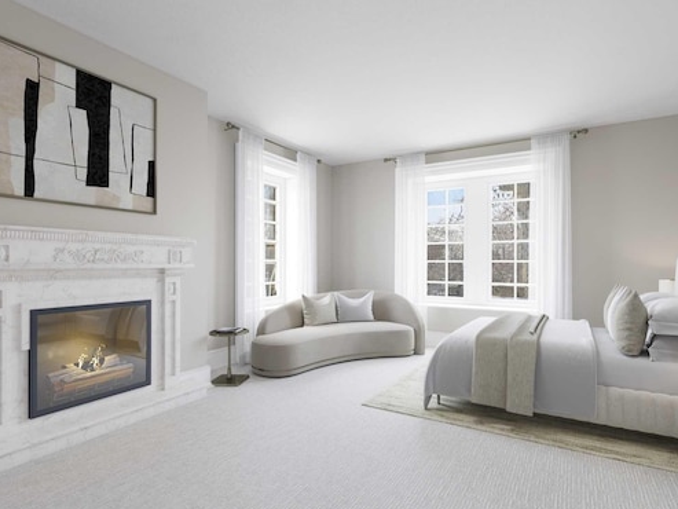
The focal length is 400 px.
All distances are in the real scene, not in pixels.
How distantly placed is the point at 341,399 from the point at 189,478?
153cm

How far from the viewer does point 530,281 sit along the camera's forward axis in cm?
521

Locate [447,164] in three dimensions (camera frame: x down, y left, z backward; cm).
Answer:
(-123, -148, -557)

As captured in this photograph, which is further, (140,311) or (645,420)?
(140,311)

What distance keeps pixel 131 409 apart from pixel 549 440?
293 cm

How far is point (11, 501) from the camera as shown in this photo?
1944 mm

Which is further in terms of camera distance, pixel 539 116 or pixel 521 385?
pixel 539 116

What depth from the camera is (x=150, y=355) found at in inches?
128

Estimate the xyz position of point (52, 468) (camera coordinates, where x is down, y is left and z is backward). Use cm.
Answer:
(124, 166, -227)

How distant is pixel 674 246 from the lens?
440 cm

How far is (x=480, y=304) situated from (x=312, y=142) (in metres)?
3.13

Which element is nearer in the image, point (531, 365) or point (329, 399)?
point (531, 365)

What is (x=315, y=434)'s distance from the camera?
275cm

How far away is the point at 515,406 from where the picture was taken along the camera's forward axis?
2.83m

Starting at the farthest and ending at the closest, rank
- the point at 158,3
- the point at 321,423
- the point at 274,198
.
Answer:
the point at 274,198 → the point at 321,423 → the point at 158,3

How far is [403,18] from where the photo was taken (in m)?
2.64

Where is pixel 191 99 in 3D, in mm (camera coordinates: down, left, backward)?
(-1411, 1347, -3668)

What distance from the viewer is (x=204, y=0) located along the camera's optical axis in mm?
2457

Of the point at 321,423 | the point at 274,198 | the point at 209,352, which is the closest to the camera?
the point at 321,423

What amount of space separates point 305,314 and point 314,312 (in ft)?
0.35

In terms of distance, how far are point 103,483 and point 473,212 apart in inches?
198

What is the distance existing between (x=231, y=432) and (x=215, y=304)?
1.85m

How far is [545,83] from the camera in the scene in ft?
11.7
